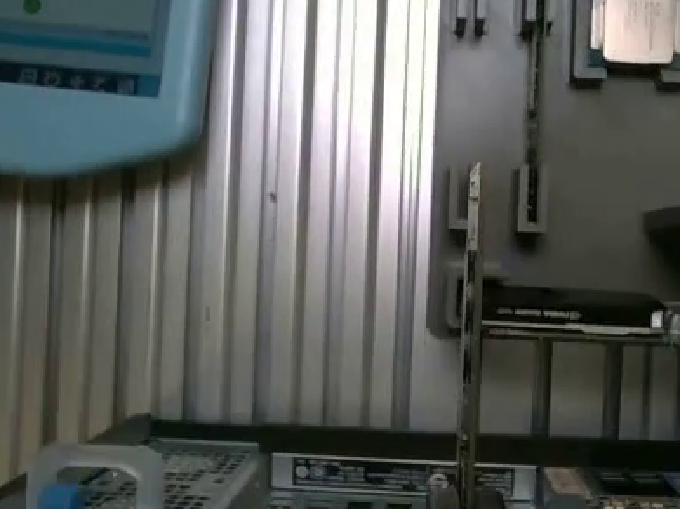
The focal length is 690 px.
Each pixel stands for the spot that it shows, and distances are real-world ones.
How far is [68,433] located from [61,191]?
138 mm

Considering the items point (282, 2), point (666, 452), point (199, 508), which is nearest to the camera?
point (199, 508)

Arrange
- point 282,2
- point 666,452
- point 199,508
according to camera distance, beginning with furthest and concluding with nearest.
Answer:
1. point 282,2
2. point 666,452
3. point 199,508

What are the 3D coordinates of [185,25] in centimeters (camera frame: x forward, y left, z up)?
(36.3, 7.9, 11.9)

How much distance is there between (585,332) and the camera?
0.969 feet

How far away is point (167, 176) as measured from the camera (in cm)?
40.2

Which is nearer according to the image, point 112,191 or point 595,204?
point 595,204

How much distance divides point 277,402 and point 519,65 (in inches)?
9.16

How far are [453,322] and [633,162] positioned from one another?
0.137m

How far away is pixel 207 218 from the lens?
0.398 m

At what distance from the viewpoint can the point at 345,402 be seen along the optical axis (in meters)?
0.389

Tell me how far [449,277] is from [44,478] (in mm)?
210

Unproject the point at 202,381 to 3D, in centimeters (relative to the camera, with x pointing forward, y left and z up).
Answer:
(39.8, 7.7, -7.2)

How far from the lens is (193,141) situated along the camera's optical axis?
1.219ft

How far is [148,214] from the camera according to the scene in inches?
15.85

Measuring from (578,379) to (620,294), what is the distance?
0.064 m

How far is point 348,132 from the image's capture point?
391 mm

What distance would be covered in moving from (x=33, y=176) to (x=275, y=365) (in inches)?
6.38

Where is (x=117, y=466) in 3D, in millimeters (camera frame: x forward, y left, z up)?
(261, 81, -78)

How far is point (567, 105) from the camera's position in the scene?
36.7 cm

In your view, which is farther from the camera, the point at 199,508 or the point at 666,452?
the point at 666,452

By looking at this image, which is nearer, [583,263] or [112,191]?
[583,263]

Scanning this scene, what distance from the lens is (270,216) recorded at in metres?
0.397
